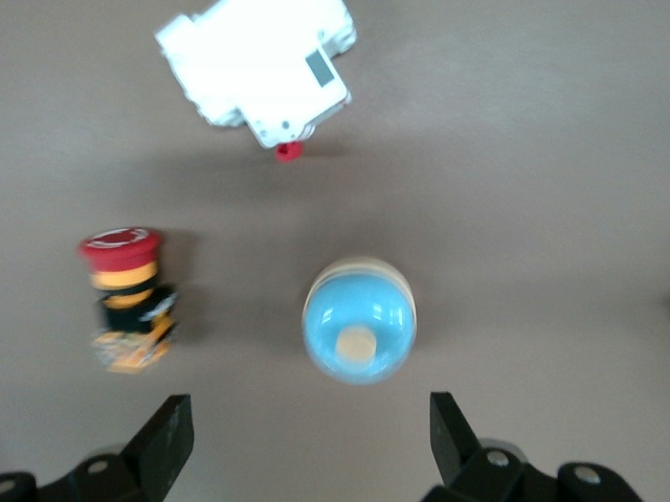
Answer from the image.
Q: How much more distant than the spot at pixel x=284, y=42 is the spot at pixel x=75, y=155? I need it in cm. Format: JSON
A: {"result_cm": 5.9}
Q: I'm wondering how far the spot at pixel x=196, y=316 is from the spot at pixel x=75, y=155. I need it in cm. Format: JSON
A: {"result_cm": 11.6}
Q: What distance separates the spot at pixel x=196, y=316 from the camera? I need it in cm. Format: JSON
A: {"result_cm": 25.3}
